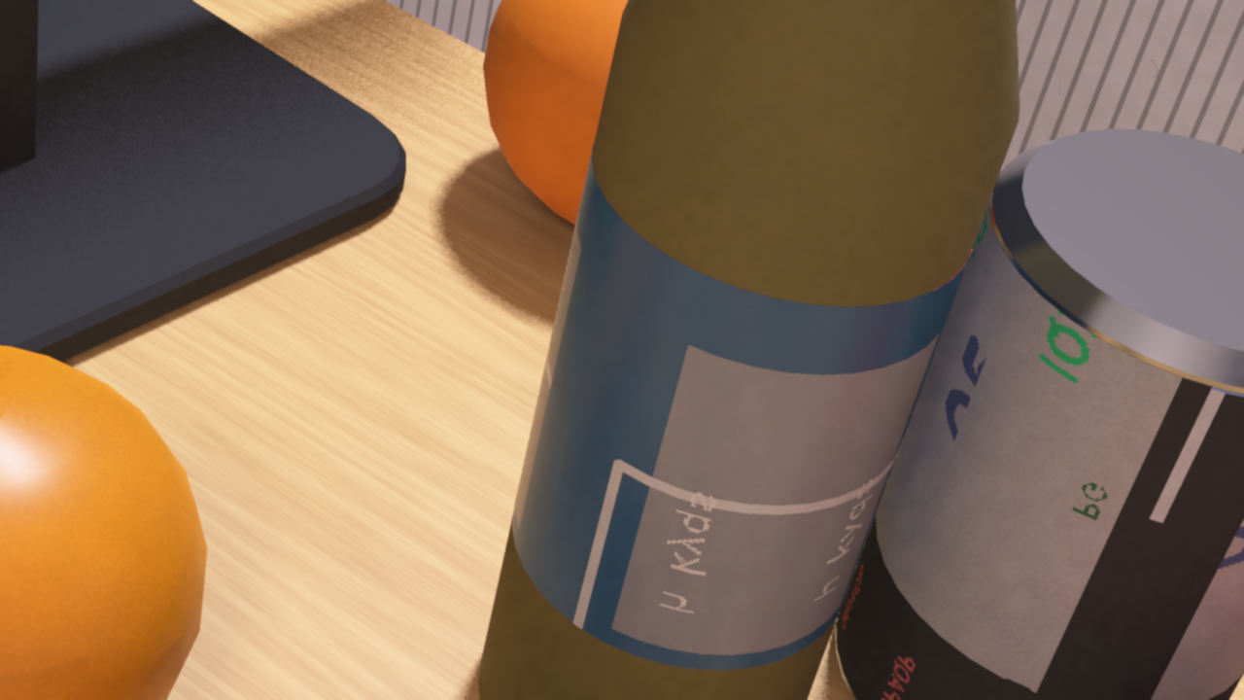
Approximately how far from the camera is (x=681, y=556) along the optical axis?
1.021 feet

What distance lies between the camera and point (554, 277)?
1.563 ft

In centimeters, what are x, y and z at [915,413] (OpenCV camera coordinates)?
(5.3, 1.1, 35.7)

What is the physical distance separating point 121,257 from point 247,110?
0.071 m

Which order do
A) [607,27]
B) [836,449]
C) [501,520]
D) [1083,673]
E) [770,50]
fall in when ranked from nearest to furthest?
[770,50] → [836,449] → [1083,673] → [501,520] → [607,27]

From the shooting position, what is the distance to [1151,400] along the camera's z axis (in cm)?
30.7

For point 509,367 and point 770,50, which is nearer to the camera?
point 770,50

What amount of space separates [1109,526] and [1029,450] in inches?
0.69

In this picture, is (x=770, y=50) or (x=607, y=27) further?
(x=607, y=27)

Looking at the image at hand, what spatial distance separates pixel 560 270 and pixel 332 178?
2.31 inches

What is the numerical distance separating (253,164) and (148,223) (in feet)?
0.118

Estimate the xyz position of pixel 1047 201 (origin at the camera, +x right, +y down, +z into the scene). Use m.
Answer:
(0.070, -0.024, 0.328)

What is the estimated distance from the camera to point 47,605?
28.8 cm

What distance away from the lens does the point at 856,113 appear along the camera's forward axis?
0.265m

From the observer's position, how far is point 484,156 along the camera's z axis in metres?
0.514

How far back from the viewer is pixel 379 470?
1.344ft

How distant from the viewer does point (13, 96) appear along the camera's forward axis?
0.441 metres

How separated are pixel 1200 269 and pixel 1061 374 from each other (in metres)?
0.030

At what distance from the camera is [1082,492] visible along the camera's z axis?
32.1 centimetres

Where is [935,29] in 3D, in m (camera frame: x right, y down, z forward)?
(0.042, -0.043, 0.264)

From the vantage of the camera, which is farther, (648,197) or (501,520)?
(501,520)

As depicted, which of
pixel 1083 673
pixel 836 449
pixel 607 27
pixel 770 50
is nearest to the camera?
pixel 770 50
